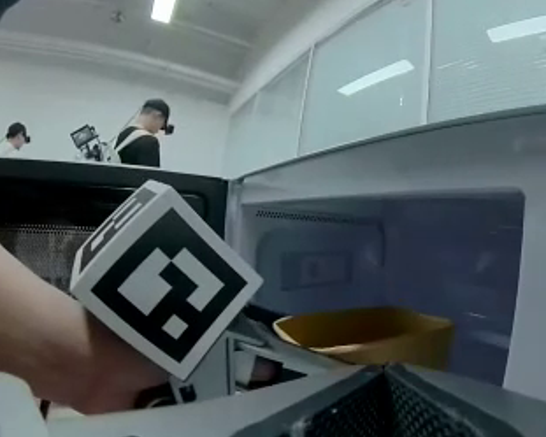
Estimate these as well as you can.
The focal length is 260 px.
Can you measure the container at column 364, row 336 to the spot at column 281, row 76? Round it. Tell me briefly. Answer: Straight line: 100 inches.
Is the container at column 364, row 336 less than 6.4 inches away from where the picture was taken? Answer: no
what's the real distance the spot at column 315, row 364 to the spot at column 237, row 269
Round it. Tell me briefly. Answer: ~3 inches
